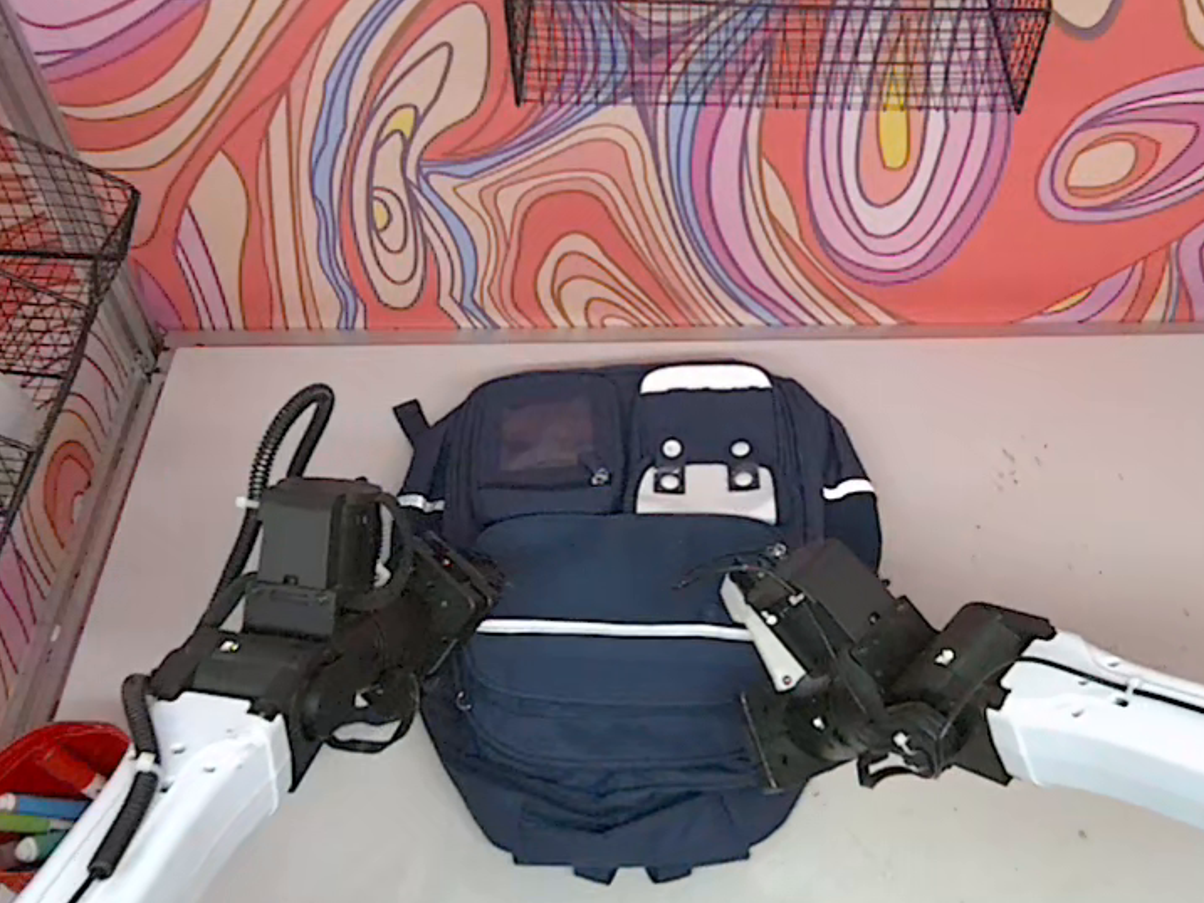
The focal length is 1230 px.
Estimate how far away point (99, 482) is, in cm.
117.9
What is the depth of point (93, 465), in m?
1.179
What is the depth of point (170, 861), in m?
0.493
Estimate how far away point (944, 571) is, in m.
1.053
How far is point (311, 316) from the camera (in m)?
1.260
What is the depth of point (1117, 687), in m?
0.563
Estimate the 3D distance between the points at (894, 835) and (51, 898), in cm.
60.2
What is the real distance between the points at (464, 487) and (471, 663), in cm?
19.0
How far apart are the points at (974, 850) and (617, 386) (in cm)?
47.6
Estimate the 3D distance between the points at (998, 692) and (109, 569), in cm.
79.4
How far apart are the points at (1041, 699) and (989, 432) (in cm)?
59.1
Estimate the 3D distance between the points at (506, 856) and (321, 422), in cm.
35.3
